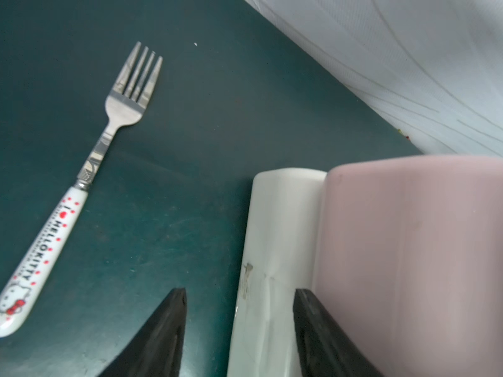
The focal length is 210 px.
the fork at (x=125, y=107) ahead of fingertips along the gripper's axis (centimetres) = 10.0
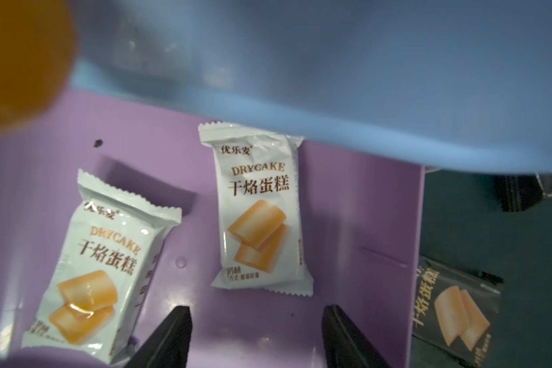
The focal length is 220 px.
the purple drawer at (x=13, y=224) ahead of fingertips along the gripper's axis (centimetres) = 4.1
